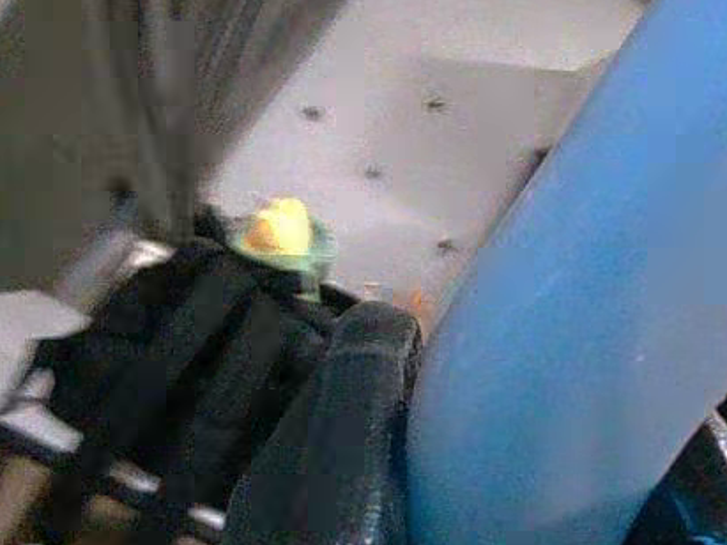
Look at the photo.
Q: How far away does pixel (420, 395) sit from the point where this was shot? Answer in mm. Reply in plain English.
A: Looking through the camera, pixel (420, 395) is about 66 mm away.
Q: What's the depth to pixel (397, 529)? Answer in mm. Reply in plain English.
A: Pixel (397, 529) appears at a camera distance of 56 mm.
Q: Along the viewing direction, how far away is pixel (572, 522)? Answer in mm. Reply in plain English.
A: The camera is separated from pixel (572, 522) by 60 mm.
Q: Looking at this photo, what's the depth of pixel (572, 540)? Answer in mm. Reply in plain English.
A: Measured from the camera, pixel (572, 540) is 61 mm away.
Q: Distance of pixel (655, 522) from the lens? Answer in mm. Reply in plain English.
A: The distance between the lens and pixel (655, 522) is 60 mm.
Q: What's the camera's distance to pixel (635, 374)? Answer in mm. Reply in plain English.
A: From the viewpoint of this photo, pixel (635, 374) is 56 mm away.
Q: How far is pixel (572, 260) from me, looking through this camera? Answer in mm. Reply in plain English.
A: Pixel (572, 260) is at a depth of 57 mm.
